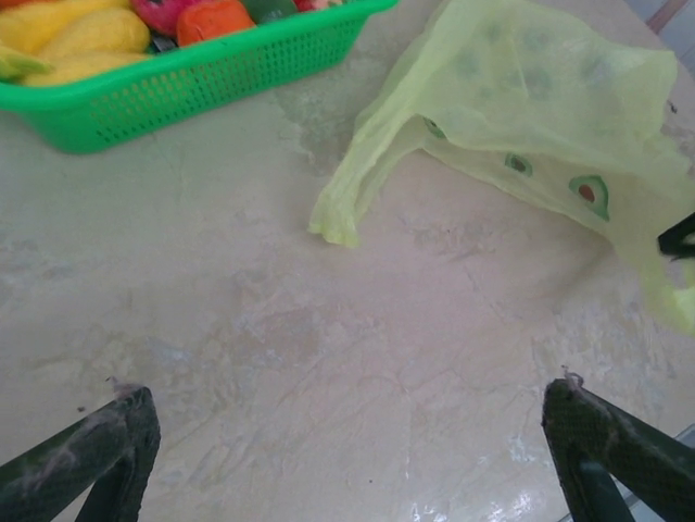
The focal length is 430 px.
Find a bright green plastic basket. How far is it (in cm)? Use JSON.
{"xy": [85, 116], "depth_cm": 28.9}
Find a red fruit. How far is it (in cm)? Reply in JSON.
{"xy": [163, 22], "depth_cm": 36.1}
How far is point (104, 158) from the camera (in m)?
0.347
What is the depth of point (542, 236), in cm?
41.5
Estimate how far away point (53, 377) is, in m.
0.272
